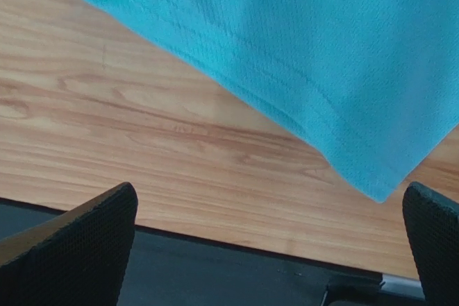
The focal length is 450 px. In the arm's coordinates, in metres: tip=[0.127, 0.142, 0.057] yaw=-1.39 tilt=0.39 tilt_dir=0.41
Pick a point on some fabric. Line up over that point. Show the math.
Fabric: pixel (361, 3)
Where the gripper would land: (284, 124)
Error right in the image: about 0.029 m
Error up in the image: about 0.051 m
Image right, in the arm's axes = (cos(yaw), sin(yaw)) = (cos(-1.39), sin(-1.39)) = (0.180, -0.984)
Image up, in the arm's axes = (-sin(yaw), cos(yaw)) = (0.984, 0.180)
Move = error right * image right + error up * image up = 0.029 * (0.180, -0.984) + 0.051 * (0.984, 0.180) = (0.055, -0.019) m
Target = tip + move = (0.127, 0.142) + (0.055, -0.019) = (0.182, 0.123) m
Distance to move = sqrt(0.055^2 + (-0.019)^2) = 0.058 m
Lined up before the move (within 0.02 m)? 0.058 >= 0.02, so no
